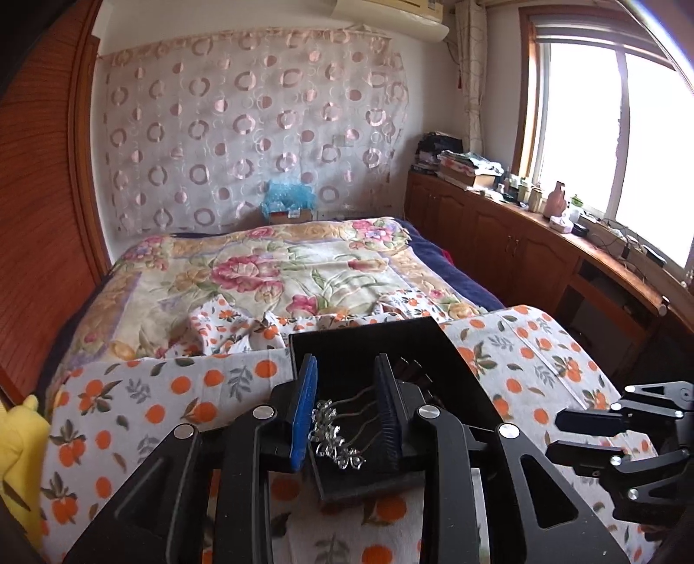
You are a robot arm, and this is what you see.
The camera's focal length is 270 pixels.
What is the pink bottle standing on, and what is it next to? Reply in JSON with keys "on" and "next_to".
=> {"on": "wooden cabinet top", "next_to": "window"}
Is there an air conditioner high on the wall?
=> Yes, there is an air conditioner near the top of the photo.
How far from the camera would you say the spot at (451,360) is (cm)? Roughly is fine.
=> 20 centimetres
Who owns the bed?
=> The photo can't show who owns the bed.
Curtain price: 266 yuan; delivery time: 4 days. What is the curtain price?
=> The curtain price is 266 yuan.
